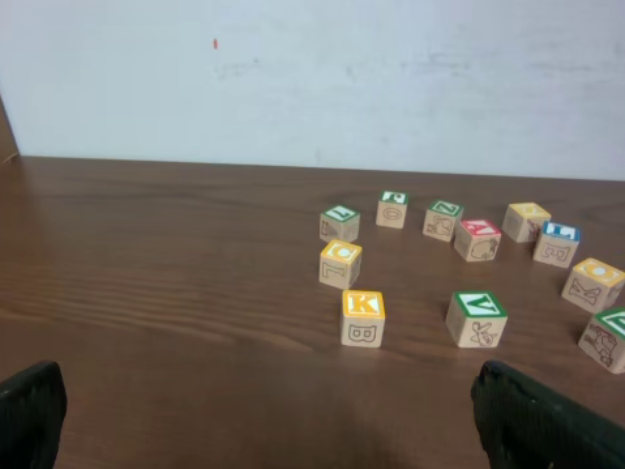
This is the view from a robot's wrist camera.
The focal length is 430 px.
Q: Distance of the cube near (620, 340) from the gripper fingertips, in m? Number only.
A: 0.308
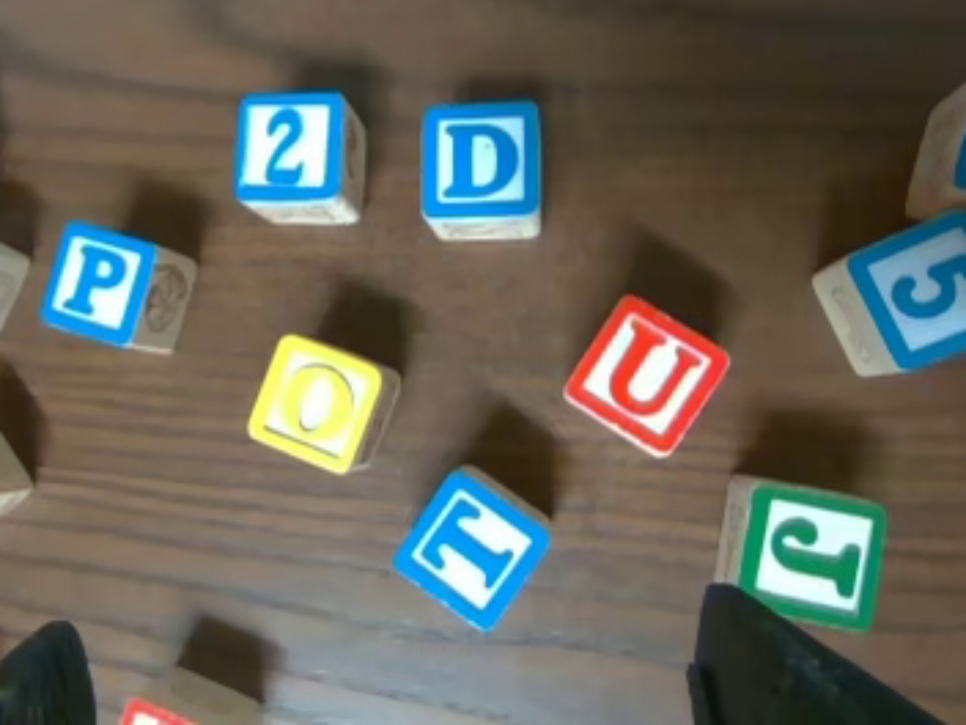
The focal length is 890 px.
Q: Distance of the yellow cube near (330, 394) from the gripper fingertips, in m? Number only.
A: 0.143
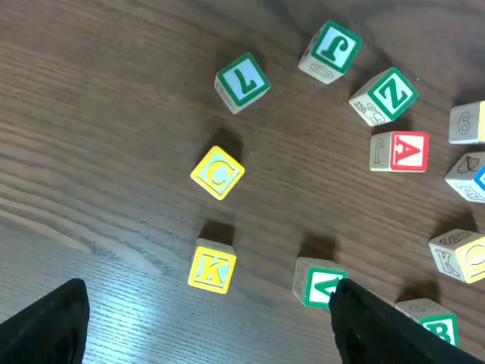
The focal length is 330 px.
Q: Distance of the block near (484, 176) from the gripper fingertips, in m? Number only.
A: 0.263
